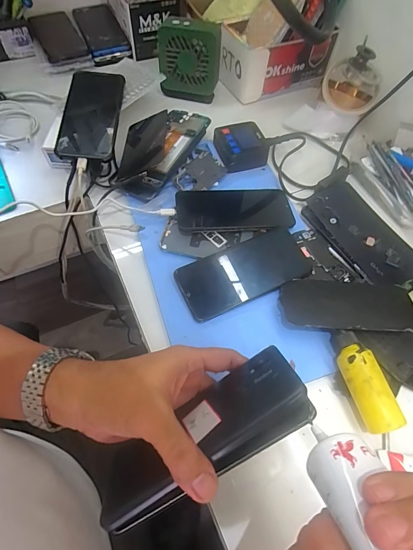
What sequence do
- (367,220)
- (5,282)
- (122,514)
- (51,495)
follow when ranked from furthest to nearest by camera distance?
(5,282) → (367,220) → (51,495) → (122,514)

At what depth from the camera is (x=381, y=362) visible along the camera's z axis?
1.188ft

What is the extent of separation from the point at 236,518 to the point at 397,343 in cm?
24.7

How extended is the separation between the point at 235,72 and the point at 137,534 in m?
0.71

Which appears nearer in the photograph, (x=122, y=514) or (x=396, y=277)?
(x=122, y=514)

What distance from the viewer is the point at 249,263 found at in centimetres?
40.4

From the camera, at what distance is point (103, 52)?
60.1 cm

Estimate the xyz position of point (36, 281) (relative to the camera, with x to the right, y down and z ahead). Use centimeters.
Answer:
(-63.2, 2.4, 123.1)

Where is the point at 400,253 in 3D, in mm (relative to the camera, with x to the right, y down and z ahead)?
(248, -28, 424)

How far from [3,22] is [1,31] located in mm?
18

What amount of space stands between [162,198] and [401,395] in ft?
1.20

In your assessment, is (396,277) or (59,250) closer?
(396,277)

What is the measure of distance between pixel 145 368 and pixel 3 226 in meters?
0.33

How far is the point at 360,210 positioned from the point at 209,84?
33.2 cm

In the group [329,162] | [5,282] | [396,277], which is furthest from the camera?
[5,282]

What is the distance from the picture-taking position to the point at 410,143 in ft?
1.67

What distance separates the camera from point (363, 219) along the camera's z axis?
450 mm

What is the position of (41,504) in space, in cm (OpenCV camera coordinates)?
(-14.7, 20.5, 29.5)

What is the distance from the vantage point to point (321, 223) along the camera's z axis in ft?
1.48

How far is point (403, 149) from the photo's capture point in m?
0.52

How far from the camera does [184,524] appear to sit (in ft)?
1.72

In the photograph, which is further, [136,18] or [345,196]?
[136,18]

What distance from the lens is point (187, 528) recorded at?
0.52 m
